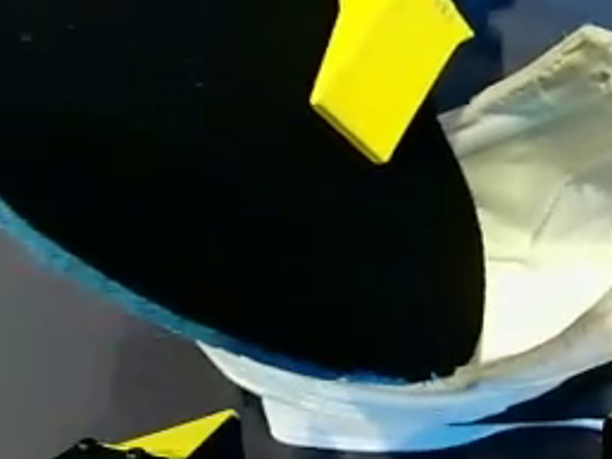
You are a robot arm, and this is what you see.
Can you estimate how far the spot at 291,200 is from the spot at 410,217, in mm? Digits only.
33

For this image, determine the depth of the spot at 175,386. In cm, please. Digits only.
21.5

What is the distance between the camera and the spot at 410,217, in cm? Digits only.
10.3

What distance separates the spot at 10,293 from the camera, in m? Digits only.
0.276

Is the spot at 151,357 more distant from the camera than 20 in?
No

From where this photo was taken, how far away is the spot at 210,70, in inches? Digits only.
2.9

